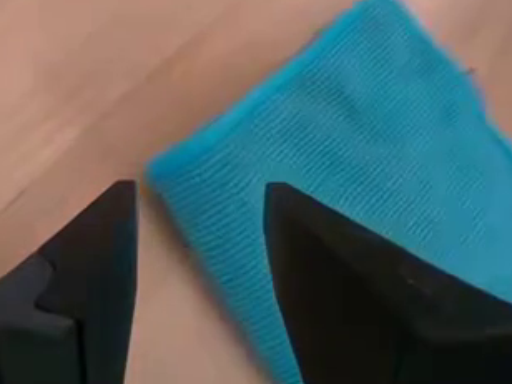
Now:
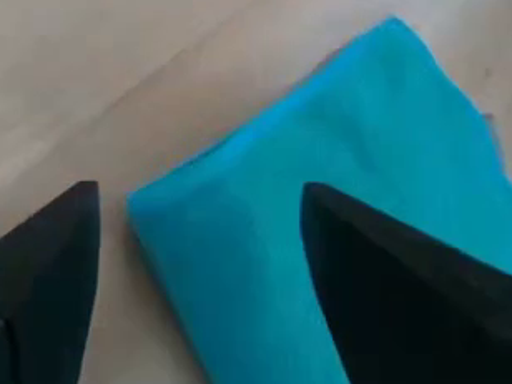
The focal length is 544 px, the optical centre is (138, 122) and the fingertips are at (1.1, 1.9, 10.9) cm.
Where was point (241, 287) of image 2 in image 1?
[245, 230]
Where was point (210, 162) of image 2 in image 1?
[212, 131]
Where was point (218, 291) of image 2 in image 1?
[226, 234]
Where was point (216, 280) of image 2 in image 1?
[224, 225]
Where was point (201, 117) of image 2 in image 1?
[204, 93]
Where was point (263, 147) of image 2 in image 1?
[258, 116]
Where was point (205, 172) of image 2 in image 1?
[209, 140]
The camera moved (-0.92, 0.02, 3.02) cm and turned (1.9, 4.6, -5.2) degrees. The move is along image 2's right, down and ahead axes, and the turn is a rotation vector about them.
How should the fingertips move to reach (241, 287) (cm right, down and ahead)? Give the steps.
Same point in image 1: (245, 230)
Lens distortion: small
Corrected for the turn = (245, 230) rotated by (-1.9, -4.6, 5.2) degrees = (190, 255)
Disparity in x = 190 - 241 = -51 px
Pixels from centre = 190 - 138 = 52 px
Depth = (focal length × move right - pixels from centre × move ahead) / disparity = (544 × (-0.92) - 52 × 3.02) / (-51) = (-500.48 - 157.04) / (-51) = -657.52 / (-51) = 12.9 cm
Right of the camera = (x - centre x) × depth / focal length = (241 - 138) × 12.9 / 544 = 2.4 cm
Down from the camera = (y - centre y) × depth / focal length = (287 - 122) × 12.9 / 544 = 3.9 cm
From the fingertips = (right, down, depth) - fingertips = (2.4, 3.9, 12.9) - (1.1, 1.9, 10.9) = (1.3, 2.0, 2.0) cm
Is that point where the fingertips would close? no
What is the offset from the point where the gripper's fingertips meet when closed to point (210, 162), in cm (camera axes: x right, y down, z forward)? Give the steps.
Same point in image 1: (212, 131)
Lens distortion: small
Corrected for the turn = (212, 131) rotated by (-1.9, -4.6, 5.2) degrees = (166, 154)
Disparity in x = 166 - 210 = -44 px
Pixels from centre = 166 - 138 = 28 px
Depth = (focal length × move right - pixels from centre × move ahead) / disparity = (544 × (-0.92) - 28 × 3.02) / (-44) = (-500.48 - 84.56) / (-44) = -585.04 / (-44) = 13.3 cm
Right of the camera = (x - centre x) × depth / focal length = (210 - 138) × 13.3 / 544 = 1.8 cm
Down from the camera = (y - centre y) × depth / focal length = (162 - 122) × 13.3 / 544 = 1.0 cm
From the fingertips = (right, down, depth) - fingertips = (1.8, 1.0, 13.3) - (1.1, 1.9, 10.9) = (0.7, -0.9, 2.4) cm
Is that point where the fingertips would close? no
